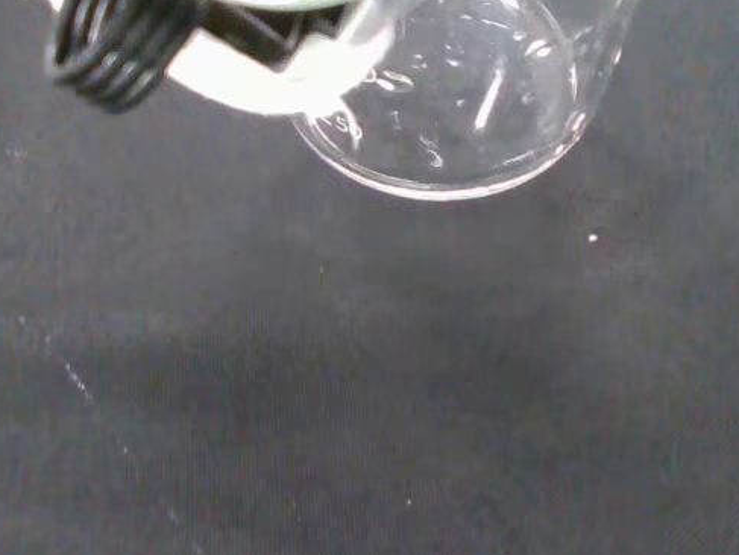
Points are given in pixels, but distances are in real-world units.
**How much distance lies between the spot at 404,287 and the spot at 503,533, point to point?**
approx. 0.050 m

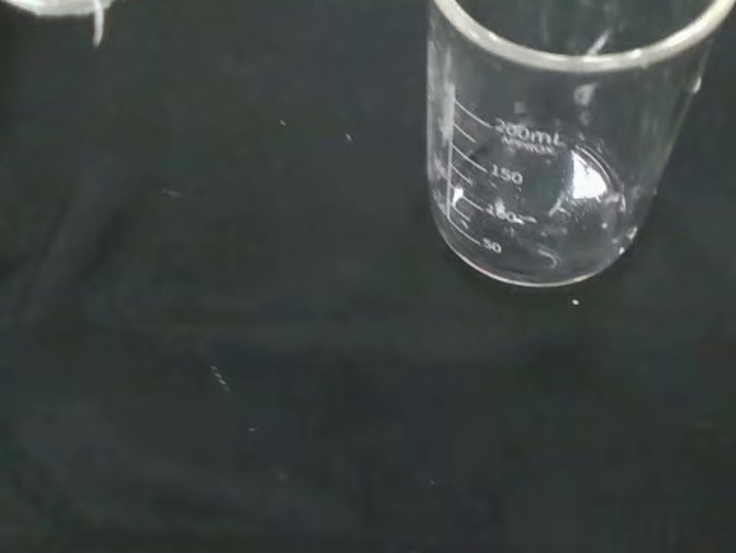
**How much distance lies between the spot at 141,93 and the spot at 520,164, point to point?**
approx. 0.142 m

